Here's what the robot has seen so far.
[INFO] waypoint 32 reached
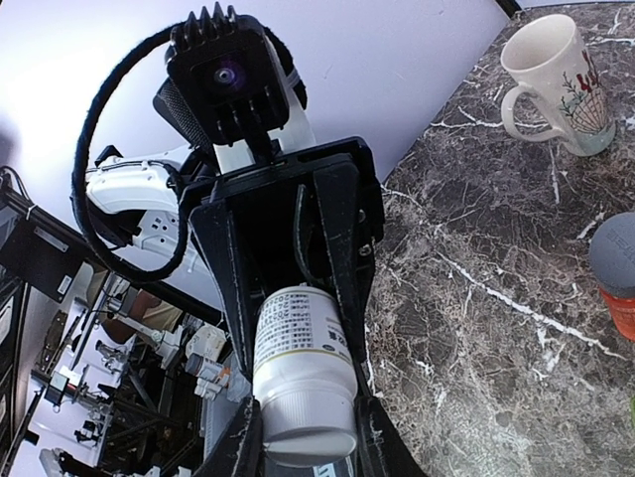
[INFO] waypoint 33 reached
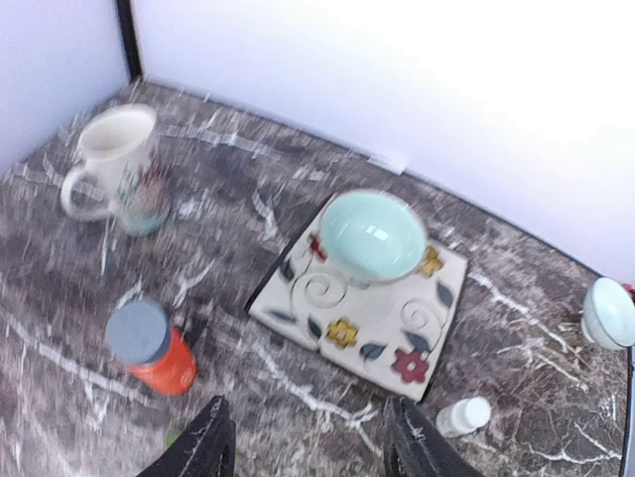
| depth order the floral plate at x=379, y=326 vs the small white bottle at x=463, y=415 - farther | the floral plate |
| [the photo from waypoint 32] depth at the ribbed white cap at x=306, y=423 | 7.9 centimeters |
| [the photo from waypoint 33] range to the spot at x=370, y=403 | 31.2 centimeters |
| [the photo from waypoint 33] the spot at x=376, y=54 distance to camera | 44.9 centimeters |
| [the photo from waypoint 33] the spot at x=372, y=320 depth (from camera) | 36.0 centimeters |
